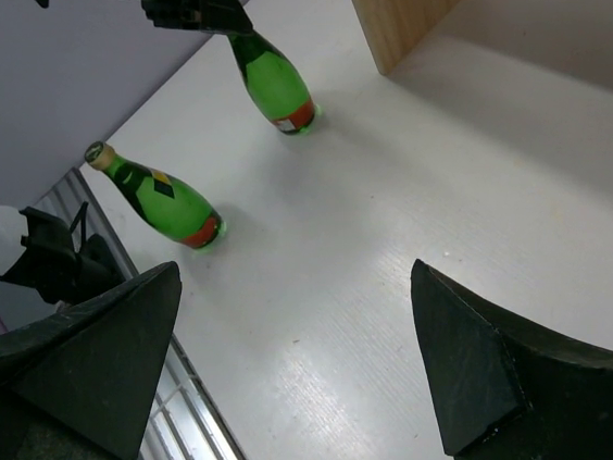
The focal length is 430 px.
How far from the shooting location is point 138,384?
0.115 meters

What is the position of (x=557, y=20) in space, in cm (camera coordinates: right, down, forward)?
(29.3, -24.5, 48.7)

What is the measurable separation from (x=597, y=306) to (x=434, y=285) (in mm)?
315

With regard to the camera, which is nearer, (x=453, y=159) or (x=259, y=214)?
(x=453, y=159)

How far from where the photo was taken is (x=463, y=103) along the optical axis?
492 millimetres

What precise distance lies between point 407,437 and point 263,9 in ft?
2.331

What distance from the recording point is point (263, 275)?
0.504 metres

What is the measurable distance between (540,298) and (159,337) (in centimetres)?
35.0

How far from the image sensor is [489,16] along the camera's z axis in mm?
532

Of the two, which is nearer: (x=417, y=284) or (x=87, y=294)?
(x=417, y=284)

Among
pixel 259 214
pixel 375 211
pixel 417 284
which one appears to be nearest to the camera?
pixel 417 284

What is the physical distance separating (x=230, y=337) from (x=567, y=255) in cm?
35.1

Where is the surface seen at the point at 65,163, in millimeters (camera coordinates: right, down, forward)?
(-434, -119, 763)

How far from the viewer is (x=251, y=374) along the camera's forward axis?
456 millimetres

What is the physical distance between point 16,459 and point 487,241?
0.408 m

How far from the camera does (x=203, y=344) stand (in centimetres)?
49.8

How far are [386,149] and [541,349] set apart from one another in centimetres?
45.4

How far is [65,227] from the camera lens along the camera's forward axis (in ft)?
1.735

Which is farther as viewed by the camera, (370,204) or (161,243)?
(161,243)

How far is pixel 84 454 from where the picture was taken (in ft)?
0.290

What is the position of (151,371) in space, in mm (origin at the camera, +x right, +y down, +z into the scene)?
(-45, 41, 123)

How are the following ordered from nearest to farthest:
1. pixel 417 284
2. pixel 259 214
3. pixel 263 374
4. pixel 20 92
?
1. pixel 417 284
2. pixel 263 374
3. pixel 259 214
4. pixel 20 92

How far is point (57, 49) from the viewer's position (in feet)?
2.157
